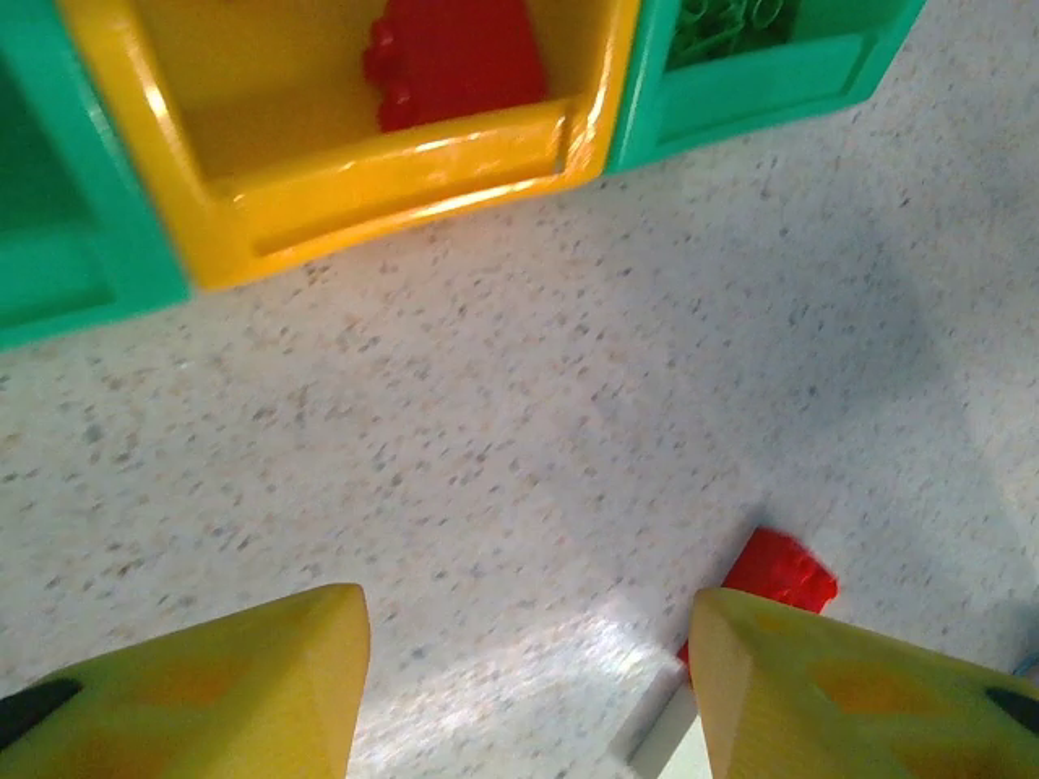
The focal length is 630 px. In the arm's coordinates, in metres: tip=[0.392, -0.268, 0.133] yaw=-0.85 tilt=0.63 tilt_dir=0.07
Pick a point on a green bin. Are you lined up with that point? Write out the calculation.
Green bin: at (723, 68)
Going straight down, the gripper lands at: (382, 500)
Gap right in the picture ≈ 0.093 m
Gap up in the picture ≈ 0.133 m
Picture right, in the arm's axes = (cos(yaw), sin(yaw)) = (cos(-0.85), sin(-0.85)) = (0.660, -0.751)
Picture up, in the arm's axes = (-sin(yaw), cos(yaw)) = (0.751, 0.660)
Move = gap right * picture right + gap up * picture up = 0.093 * (0.660, -0.751) + 0.133 * (0.751, 0.660) = (0.161, 0.018) m
New position = tip + move = (0.392, -0.268) + (0.161, 0.018) = (0.553, -0.250) m
Length of the move = sqrt(0.161^2 + 0.018^2) = 0.162 m
Lined up (within 0.02 m)? 0.162 >= 0.02, so no
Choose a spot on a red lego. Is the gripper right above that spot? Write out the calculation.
Red lego: at (442, 57)
Going straight down, the gripper lands at: (382, 500)
Gap right in the picture ≈ 0.008 m
Gap up in the picture ≈ 0.126 m
Picture right, in the arm's axes = (cos(yaw), sin(yaw)) = (cos(-0.85), sin(-0.85)) = (0.660, -0.751)
Picture up, in the arm's axes = (-sin(yaw), cos(yaw)) = (0.751, 0.660)
Move = gap right * picture right + gap up * picture up = 0.008 * (0.660, -0.751) + 0.126 * (0.751, 0.660) = (0.100, 0.077) m
New position = tip + move = (0.392, -0.268) + (0.100, 0.077) = (0.492, -0.191) m
Length of the move = sqrt(0.100^2 + 0.077^2) = 0.126 m
Lined up (within 0.02 m)? 0.126 >= 0.02, so no
